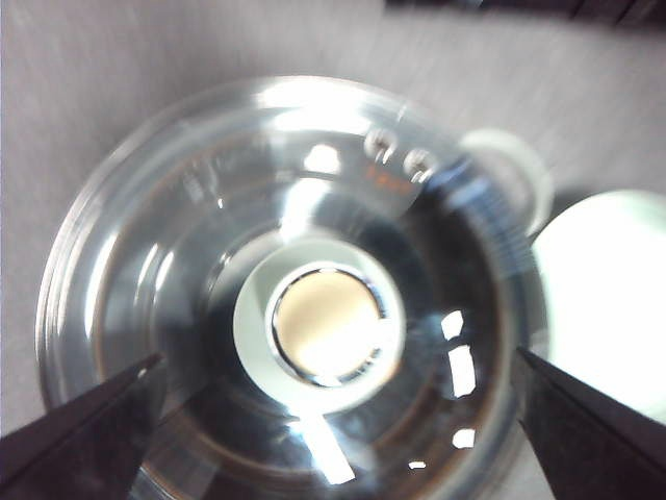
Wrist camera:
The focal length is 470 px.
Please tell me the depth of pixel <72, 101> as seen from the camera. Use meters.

Pixel <72, 101> sits about 0.365 m away.

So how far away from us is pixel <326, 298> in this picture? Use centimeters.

It's 17.6 cm away.

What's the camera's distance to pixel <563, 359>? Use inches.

15.5 in from the camera.

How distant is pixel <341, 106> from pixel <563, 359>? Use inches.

Estimated: 11.4 in.

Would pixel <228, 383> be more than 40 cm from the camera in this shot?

Nope

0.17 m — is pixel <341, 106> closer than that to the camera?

Nope

